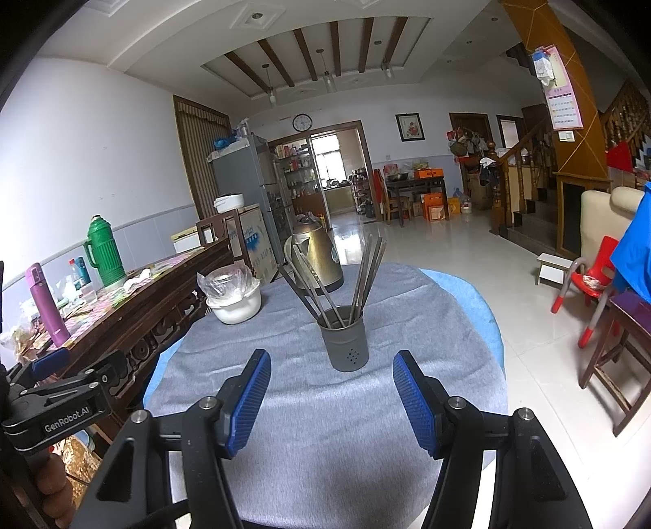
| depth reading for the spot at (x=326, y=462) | 10.7 inches |
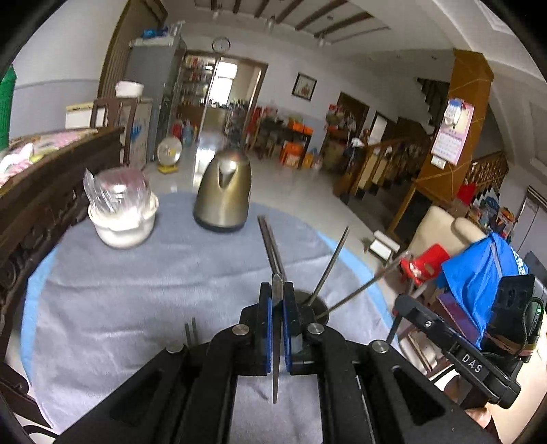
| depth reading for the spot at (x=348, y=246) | 76.9 inches |
